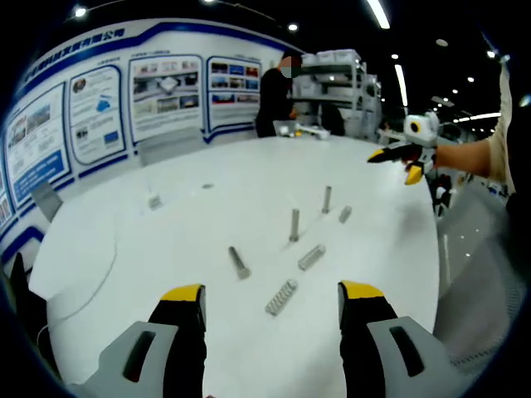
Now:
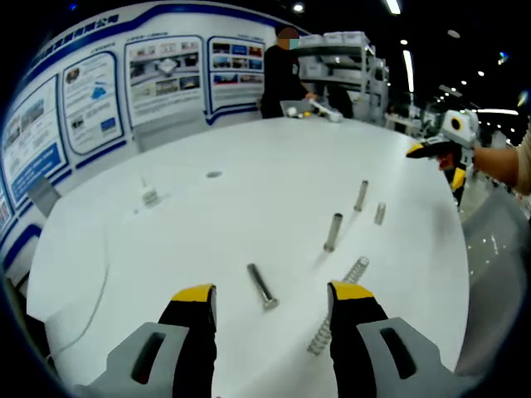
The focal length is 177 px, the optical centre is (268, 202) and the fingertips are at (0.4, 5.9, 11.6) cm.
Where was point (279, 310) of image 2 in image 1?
[250, 279]
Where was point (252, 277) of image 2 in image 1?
[232, 256]
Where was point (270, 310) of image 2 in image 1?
[244, 279]
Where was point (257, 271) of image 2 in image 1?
[236, 252]
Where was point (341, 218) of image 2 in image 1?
[298, 214]
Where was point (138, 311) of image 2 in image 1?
[138, 294]
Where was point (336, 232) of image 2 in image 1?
[296, 225]
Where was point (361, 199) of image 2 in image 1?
[327, 202]
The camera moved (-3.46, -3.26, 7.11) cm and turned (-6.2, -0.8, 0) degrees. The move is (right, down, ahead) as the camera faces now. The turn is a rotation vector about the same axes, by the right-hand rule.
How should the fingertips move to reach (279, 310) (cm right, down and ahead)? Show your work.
In image 1: (250, 279)
Lens distortion: too large to triangulate
Estimated depth ≈ 16.0 cm
Right of the camera ≈ 1.1 cm
Down from the camera ≈ 11.3 cm
Offset = (right, down, depth) − fingertips = (1.1, 11.3, 16.0) − (0.4, 5.9, 11.6) = (0.7, 5.4, 4.4) cm
If I closed now, would that point be between the fingertips? no
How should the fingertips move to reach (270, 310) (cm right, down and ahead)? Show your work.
In image 1: (244, 279)
Lens distortion: too large to triangulate
Estimated depth ≈ 16.0 cm
Right of the camera ≈ 0.3 cm
Down from the camera ≈ 11.3 cm
Offset = (right, down, depth) − fingertips = (0.3, 11.3, 16.0) − (0.4, 5.9, 11.6) = (-0.1, 5.4, 4.4) cm
If I closed now, would that point be between the fingertips? no
